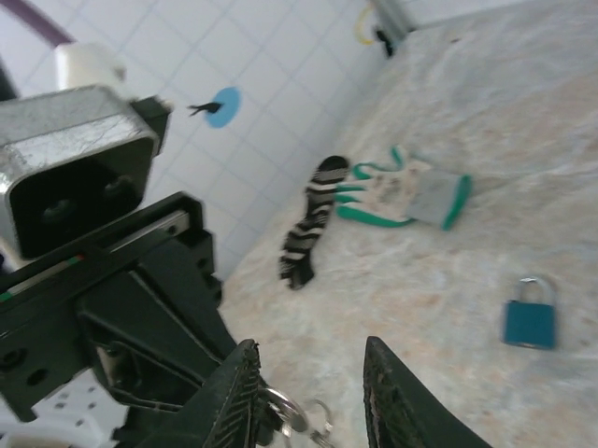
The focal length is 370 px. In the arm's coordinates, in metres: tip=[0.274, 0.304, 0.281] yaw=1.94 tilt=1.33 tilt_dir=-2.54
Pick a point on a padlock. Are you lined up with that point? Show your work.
Padlock: pixel (530, 322)
Where the gripper would land if it went straight down: below the image
Gap right in the image ≈ 0.011 m
Gap up in the image ≈ 0.112 m
Image right, in the arm's axes = (cos(yaw), sin(yaw)) = (cos(1.94), sin(1.94)) = (-0.361, 0.933)
Image up, in the arm's axes = (-sin(yaw), cos(yaw)) = (-0.933, -0.361)
Move = gap right · image right + gap up · image up = 0.011 · (-0.361, 0.933) + 0.112 · (-0.933, -0.361) = (-0.108, -0.030) m
Target = tip + move = (0.274, 0.304) + (-0.108, -0.030) = (0.166, 0.274) m
Distance to move = √((-0.108)² + (-0.030)²) = 0.112 m
Lined up (within 0.02 m)? 0.112 ≥ 0.02, so no
